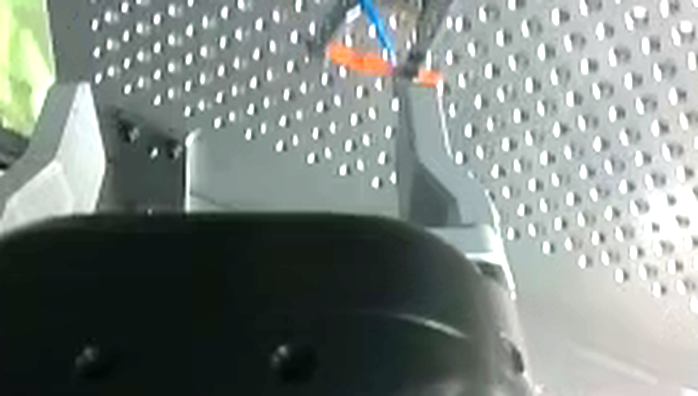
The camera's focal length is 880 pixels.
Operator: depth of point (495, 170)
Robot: About 0.467m.
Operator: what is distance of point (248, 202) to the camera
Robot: About 0.551m.
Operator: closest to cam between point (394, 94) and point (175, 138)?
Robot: Point (394, 94).
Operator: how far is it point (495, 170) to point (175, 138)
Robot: About 0.195m.
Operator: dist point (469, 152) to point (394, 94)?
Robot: About 0.050m.
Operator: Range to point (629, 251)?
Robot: About 0.472m.
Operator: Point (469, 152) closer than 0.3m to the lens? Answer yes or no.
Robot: No.
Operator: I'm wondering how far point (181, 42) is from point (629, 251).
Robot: About 0.265m.
